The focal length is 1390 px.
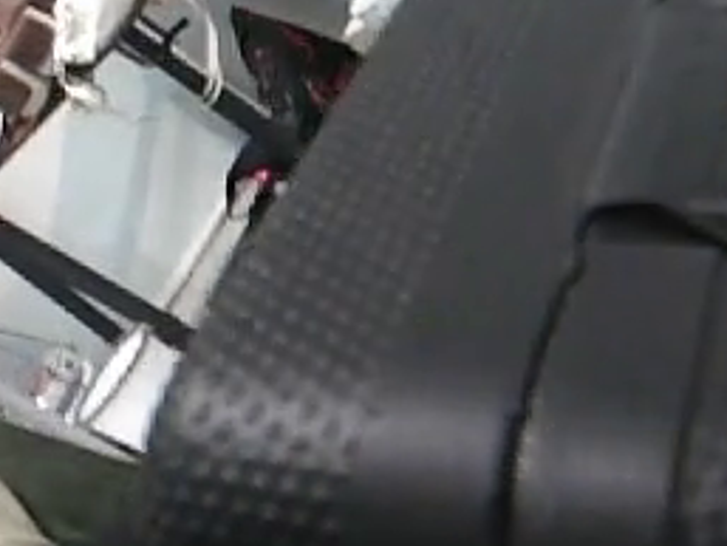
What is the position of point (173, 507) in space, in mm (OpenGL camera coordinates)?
(-11, -14, -88)

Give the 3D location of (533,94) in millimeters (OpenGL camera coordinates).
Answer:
(13, 13, -104)

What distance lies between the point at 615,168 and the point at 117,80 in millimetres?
3512

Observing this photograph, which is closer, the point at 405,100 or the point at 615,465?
the point at 615,465

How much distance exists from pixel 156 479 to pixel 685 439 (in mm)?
32

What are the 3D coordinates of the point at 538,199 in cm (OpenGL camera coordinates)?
(1.2, 0.5, -9.6)

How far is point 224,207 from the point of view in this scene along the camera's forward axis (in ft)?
11.889

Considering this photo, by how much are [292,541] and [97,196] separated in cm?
350.3

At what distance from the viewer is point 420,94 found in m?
0.107

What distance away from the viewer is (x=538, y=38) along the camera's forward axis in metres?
0.109

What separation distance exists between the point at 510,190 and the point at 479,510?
2.5 centimetres

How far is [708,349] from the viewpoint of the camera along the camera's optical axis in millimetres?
86

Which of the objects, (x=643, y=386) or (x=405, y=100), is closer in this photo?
(x=643, y=386)

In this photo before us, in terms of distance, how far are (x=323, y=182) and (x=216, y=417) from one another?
0.021 meters

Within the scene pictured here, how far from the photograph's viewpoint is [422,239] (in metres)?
0.096

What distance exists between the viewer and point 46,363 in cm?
327.8

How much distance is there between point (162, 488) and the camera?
0.088 meters

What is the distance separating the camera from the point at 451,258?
0.094m

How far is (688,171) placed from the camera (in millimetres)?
95

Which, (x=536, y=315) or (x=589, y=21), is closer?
(x=536, y=315)
